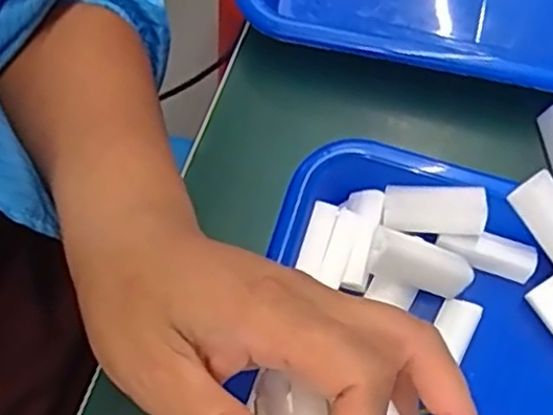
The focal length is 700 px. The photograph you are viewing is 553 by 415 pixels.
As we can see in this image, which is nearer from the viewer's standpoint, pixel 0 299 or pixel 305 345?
pixel 305 345

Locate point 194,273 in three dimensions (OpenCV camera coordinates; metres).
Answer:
(-0.025, 0.020, 0.219)

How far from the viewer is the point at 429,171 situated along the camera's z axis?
1.025 feet

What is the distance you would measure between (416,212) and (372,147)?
0.035 meters

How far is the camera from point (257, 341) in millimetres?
206

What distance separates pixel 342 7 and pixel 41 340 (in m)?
0.219

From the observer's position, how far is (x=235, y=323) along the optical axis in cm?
20.7

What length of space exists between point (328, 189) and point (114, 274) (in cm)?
12.0

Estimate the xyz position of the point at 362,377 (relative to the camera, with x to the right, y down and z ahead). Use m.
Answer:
(0.024, 0.048, 0.193)

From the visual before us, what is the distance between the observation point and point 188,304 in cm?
21.2

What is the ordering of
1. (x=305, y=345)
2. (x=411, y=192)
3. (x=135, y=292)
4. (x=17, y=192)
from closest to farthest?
(x=305, y=345) → (x=135, y=292) → (x=17, y=192) → (x=411, y=192)

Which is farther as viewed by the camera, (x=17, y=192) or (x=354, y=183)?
(x=354, y=183)

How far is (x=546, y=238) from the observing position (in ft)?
0.972

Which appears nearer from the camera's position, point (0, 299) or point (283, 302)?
point (283, 302)

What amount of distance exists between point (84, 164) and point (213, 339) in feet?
0.329

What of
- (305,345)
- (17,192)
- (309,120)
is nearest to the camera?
(305,345)

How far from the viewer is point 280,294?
21.0cm

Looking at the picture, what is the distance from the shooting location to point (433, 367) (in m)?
0.215

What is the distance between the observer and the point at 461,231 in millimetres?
305

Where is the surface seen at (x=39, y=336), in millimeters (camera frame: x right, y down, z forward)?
(-105, 57, 318)

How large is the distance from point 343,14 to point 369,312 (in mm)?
197

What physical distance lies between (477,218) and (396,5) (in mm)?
126

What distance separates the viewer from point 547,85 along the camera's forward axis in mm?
322
